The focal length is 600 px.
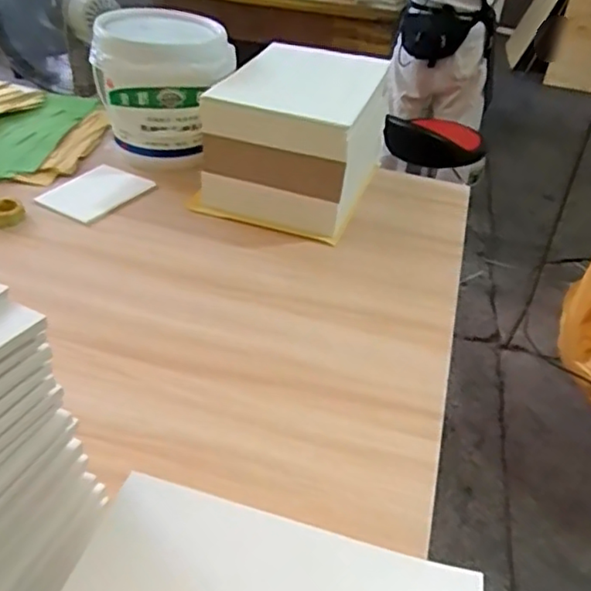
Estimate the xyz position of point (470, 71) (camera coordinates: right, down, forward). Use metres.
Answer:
(0.666, -0.851, 2.293)

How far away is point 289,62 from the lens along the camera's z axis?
3.998ft

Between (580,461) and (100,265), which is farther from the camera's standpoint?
(580,461)

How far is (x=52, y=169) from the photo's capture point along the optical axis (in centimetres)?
119.3

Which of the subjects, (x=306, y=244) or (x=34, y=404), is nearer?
(x=34, y=404)

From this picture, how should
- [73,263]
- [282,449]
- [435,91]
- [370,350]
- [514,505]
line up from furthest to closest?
1. [435,91]
2. [514,505]
3. [73,263]
4. [370,350]
5. [282,449]

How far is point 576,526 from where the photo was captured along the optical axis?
5.545 feet

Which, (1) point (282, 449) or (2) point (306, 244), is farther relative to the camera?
(2) point (306, 244)

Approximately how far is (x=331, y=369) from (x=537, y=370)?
140.1 centimetres

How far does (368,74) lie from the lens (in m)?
1.214

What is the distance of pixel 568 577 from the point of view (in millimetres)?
1447

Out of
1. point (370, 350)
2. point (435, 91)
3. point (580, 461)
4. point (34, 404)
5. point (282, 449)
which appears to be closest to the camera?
point (34, 404)

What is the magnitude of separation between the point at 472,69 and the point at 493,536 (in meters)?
1.661

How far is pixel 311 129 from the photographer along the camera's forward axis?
101.1cm

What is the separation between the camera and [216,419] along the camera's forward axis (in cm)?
77.7

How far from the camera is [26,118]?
1362mm

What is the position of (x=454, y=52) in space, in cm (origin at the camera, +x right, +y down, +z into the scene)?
(58.7, -89.9, 222.9)

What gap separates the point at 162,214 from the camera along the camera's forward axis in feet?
3.680

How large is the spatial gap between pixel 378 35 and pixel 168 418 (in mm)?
2426

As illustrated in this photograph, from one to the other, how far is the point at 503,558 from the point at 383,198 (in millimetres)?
939

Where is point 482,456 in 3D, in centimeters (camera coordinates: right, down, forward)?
(53.4, 45.9, 172.4)

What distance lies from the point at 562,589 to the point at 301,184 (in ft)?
3.731

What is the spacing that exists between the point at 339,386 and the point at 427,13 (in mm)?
1771
